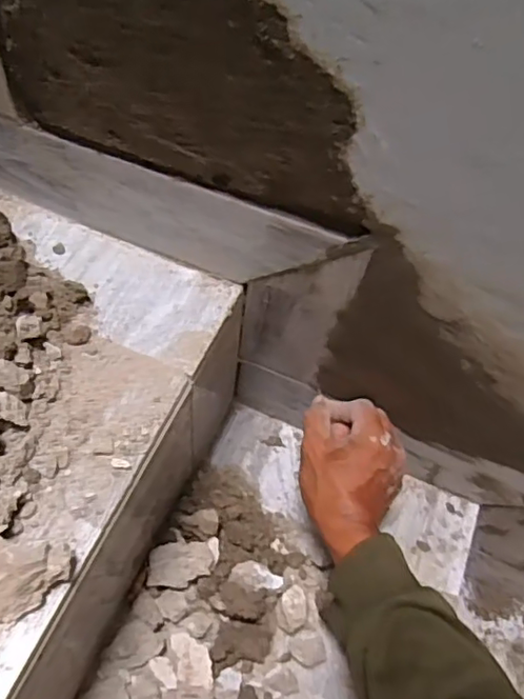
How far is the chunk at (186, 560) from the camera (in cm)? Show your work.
Opposite edges: (147, 568), (217, 561)
Physical size ≈ 6.0 cm
Apparent size = √((217 − 147)² + (568 − 561)²) = 70 px
Focal length ≈ 620 px
Distance from the camera = focal length × physical size ÷ apparent size = 620 × 6.0 ÷ 70 = 53.1 cm
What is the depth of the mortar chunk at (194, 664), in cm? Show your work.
Opposite edges: (185, 632), (199, 687)
Physical size ≈ 4.6 cm
Apparent size = √((199 − 185)² + (687 − 632)²) = 57 px
Distance from the camera = focal length × physical size ÷ apparent size = 620 × 4.6 ÷ 57 = 50.0 cm
